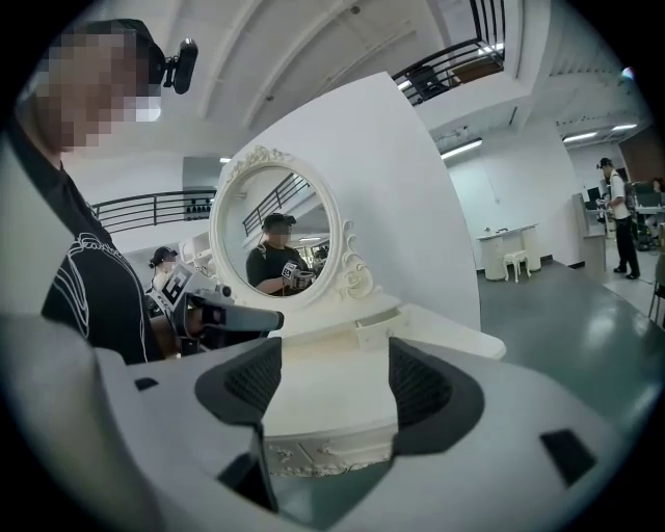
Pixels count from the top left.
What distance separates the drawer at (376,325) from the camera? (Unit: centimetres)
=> 41.0
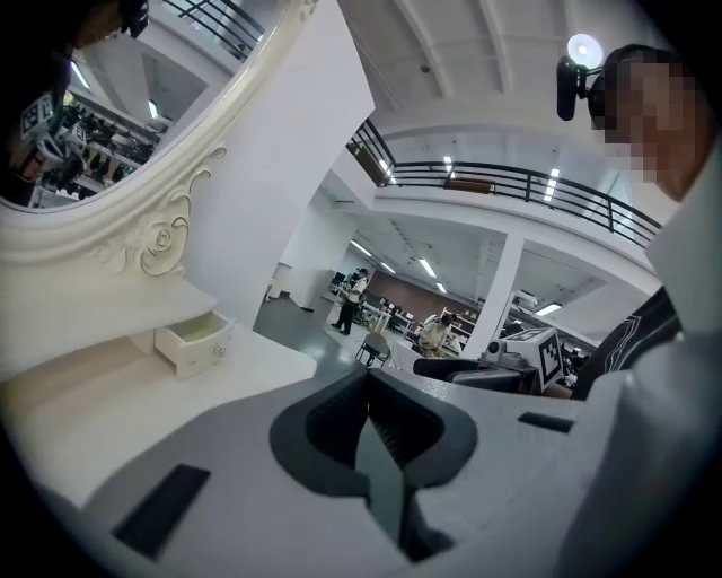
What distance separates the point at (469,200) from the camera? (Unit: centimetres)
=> 193.9
